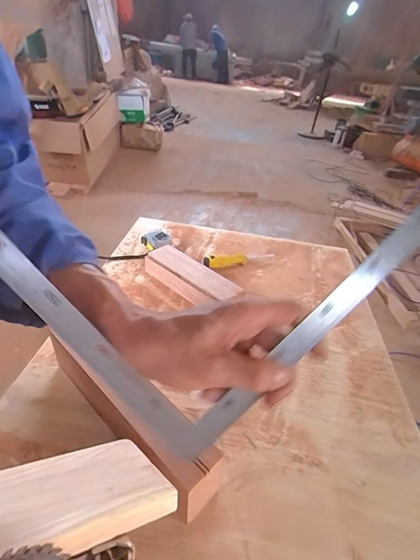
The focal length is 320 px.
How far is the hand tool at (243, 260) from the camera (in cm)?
81.6
